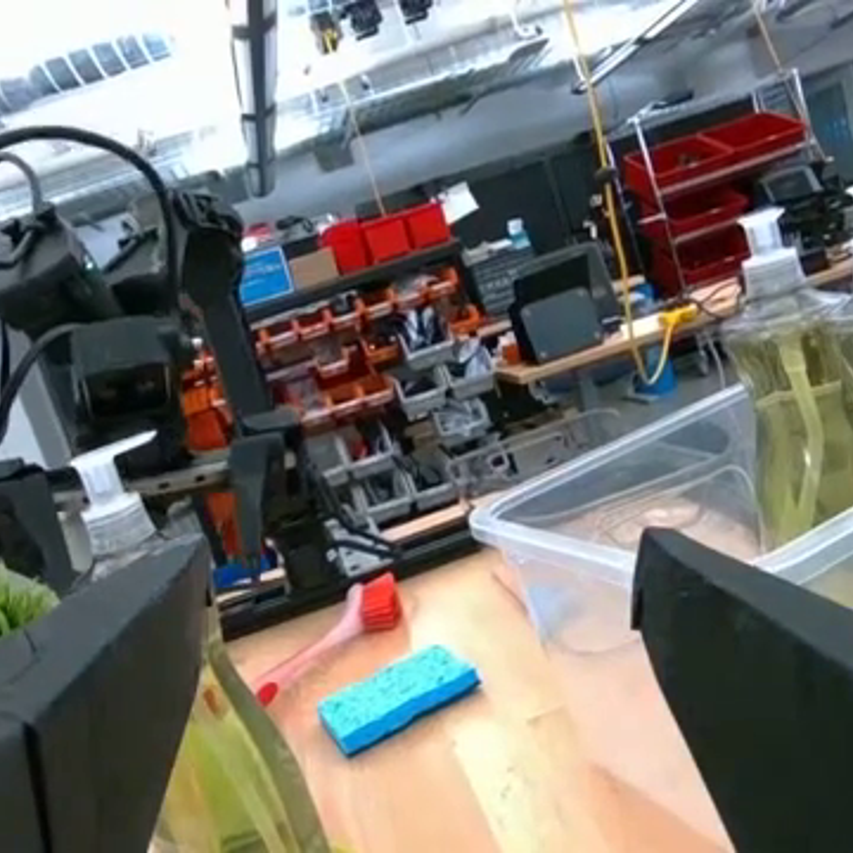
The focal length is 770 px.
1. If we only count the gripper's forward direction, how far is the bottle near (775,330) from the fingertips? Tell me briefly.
Approximately 29.0cm.
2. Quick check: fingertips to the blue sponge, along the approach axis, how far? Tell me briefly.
Approximately 31.9cm.
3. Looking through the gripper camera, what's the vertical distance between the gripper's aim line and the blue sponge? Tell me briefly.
Shift 30.0cm down to line up.
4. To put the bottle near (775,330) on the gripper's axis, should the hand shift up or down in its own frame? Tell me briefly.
Go down.
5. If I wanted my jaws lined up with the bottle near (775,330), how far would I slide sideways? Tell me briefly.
21.4cm right or so.
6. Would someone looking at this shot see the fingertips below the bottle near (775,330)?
Yes.
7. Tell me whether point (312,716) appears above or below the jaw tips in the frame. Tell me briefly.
Point (312,716) appears below the jaw tips in the frame.
